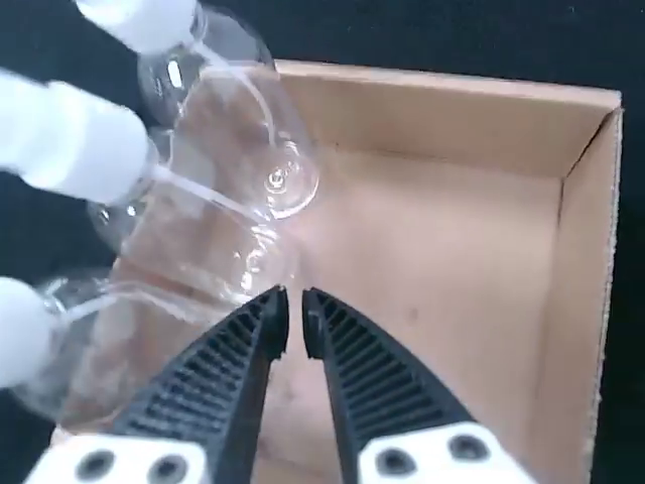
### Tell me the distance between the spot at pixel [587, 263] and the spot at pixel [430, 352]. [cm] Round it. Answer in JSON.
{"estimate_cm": 6}

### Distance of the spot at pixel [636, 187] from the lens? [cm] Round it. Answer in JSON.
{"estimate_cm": 18}

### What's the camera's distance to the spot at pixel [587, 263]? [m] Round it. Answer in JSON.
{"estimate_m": 0.14}

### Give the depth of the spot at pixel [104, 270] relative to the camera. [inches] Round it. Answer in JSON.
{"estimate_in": 8}

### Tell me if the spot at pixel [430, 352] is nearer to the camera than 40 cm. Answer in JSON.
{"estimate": true}

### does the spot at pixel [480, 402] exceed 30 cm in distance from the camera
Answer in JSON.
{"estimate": false}

